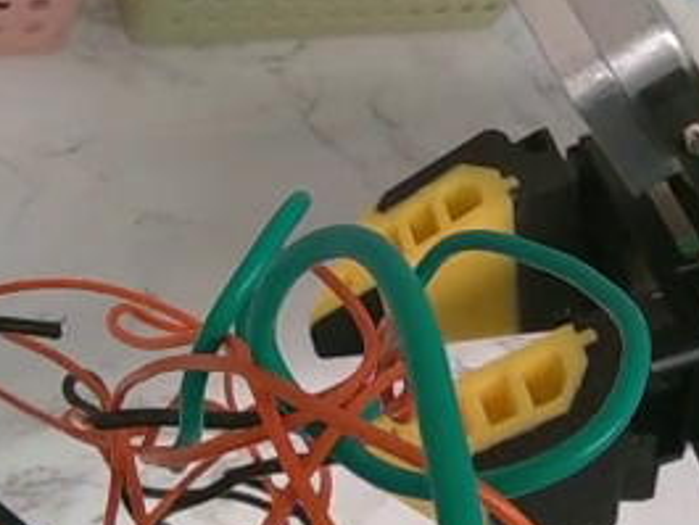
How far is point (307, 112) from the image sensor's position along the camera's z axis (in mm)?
476

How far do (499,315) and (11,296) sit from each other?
20.2 cm

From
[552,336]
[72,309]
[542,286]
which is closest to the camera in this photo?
[552,336]

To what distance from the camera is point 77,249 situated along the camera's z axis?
409 mm

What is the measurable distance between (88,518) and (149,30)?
201mm

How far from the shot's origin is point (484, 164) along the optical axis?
260 millimetres

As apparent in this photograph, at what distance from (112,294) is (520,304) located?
180 millimetres

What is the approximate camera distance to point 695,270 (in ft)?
0.730

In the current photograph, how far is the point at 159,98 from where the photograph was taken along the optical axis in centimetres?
45.1

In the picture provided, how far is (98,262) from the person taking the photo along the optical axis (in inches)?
16.15

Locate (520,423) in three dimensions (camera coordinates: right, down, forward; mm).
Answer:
(37, 34, 216)

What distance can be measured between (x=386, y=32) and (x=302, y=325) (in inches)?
6.49

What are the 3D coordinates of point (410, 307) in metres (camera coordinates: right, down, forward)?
(0.006, 0.004, 0.092)

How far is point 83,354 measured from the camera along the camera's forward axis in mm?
391

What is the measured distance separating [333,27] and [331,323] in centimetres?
25.9

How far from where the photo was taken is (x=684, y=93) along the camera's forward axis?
180 mm

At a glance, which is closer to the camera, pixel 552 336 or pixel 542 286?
pixel 552 336

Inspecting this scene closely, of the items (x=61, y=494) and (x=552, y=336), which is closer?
(x=552, y=336)

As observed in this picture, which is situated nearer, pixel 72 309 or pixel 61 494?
pixel 61 494

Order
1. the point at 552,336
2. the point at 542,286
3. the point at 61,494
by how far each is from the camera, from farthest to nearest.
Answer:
the point at 61,494 > the point at 542,286 > the point at 552,336

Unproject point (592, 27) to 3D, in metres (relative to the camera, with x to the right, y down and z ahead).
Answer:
(0.044, -0.043, 0.185)

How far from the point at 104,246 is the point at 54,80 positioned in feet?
0.246

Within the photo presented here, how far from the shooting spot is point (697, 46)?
0.578 ft
